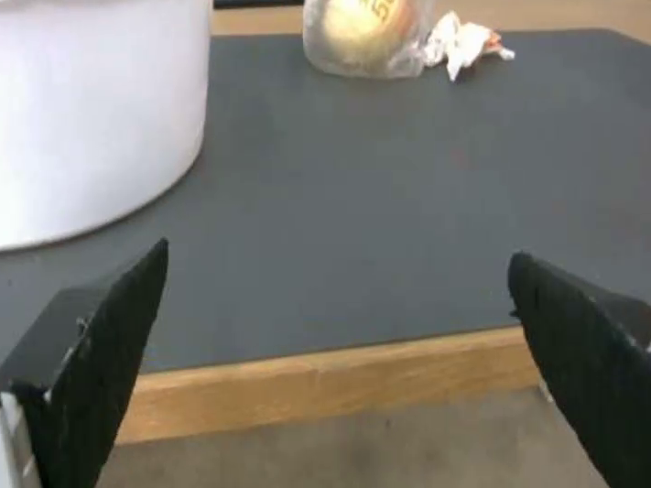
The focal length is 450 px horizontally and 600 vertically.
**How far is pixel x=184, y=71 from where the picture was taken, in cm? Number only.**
22.2

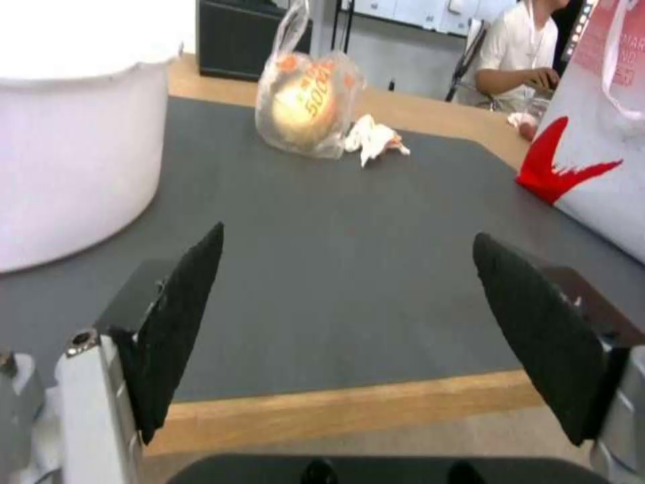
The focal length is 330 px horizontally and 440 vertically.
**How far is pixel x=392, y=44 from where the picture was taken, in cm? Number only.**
298.7

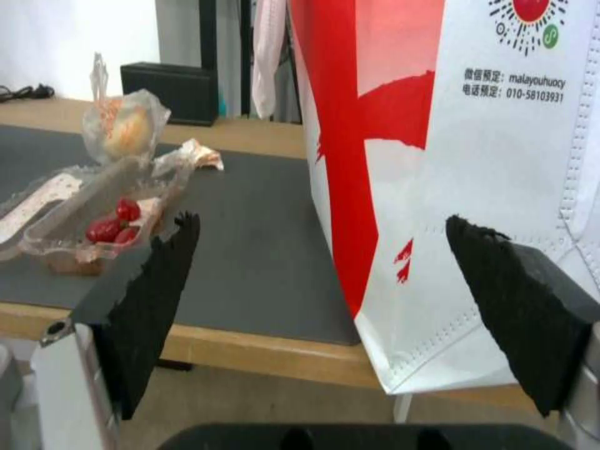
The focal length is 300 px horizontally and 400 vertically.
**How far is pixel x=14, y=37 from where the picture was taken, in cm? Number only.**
85.3

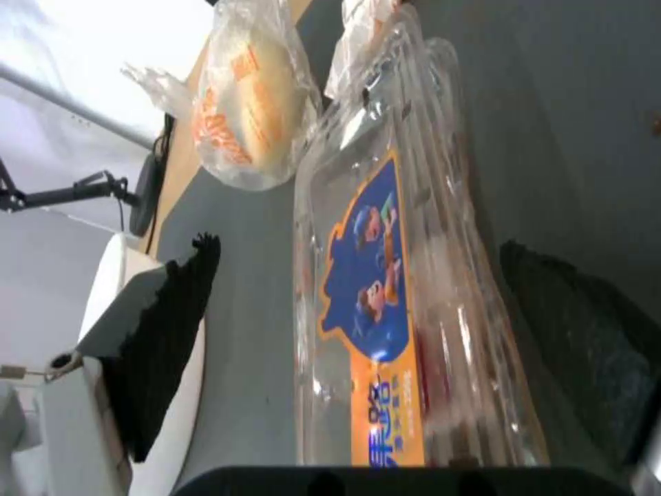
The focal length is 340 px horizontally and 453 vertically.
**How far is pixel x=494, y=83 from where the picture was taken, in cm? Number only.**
15.4

